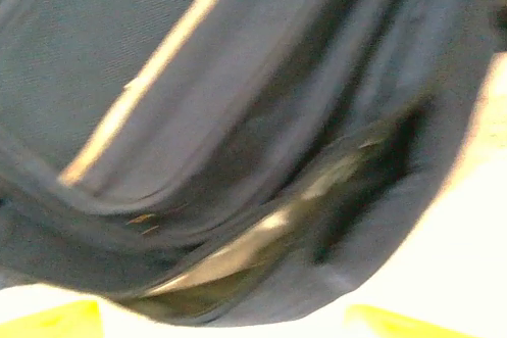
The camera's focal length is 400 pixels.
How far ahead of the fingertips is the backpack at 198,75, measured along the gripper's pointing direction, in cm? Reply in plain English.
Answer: In the gripper's forward direction, the gap from the tips to the backpack at 198,75 measures 12.3 cm.
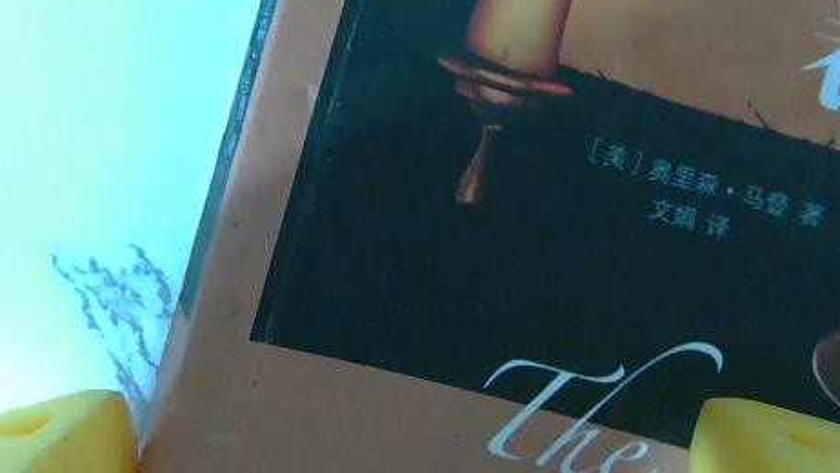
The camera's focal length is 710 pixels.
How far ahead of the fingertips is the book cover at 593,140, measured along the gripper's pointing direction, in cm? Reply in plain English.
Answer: In the gripper's forward direction, the gap from the tips to the book cover at 593,140 measures 1.8 cm.
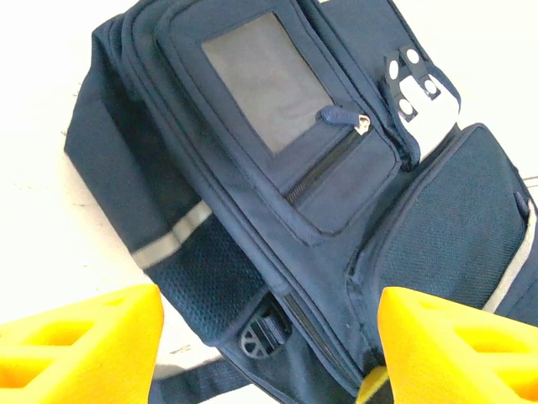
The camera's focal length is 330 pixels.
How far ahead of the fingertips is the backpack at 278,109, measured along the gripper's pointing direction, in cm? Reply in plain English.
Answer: In the gripper's forward direction, the gap from the tips to the backpack at 278,109 measures 14.7 cm.
